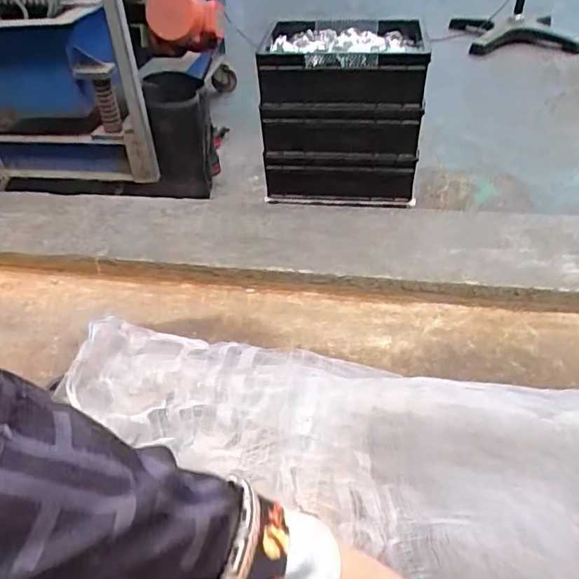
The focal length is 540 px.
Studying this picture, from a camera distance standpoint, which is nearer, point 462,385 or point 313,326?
point 462,385

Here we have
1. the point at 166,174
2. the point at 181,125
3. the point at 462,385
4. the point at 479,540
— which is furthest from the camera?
the point at 166,174

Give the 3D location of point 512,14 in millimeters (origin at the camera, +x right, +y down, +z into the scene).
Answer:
(877, -1081, 2132)

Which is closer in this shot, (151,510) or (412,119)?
(151,510)

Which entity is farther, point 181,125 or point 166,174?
point 166,174

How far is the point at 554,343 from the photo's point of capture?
0.83 metres

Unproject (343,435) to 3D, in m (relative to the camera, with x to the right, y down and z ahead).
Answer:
(0.052, 0.140, 0.519)

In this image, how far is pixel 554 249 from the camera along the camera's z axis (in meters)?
0.90

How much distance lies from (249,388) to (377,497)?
0.548 feet

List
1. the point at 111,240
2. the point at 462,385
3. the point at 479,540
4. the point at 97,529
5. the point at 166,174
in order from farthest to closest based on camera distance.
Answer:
1. the point at 166,174
2. the point at 111,240
3. the point at 462,385
4. the point at 479,540
5. the point at 97,529

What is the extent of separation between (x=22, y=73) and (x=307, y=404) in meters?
1.05

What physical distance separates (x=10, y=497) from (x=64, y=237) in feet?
3.20

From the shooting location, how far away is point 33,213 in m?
1.12

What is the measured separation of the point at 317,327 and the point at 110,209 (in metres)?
0.52

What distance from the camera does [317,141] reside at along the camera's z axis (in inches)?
43.97

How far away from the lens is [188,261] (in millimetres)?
950

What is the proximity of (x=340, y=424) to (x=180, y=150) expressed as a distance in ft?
3.41

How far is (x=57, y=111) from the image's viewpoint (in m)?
1.26

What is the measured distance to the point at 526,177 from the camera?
148.3 cm

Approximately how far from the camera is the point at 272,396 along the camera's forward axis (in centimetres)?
56.0

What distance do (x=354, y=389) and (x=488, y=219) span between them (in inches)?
21.41

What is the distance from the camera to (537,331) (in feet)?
2.78

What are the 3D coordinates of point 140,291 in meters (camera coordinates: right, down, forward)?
(-0.267, 0.004, 0.971)
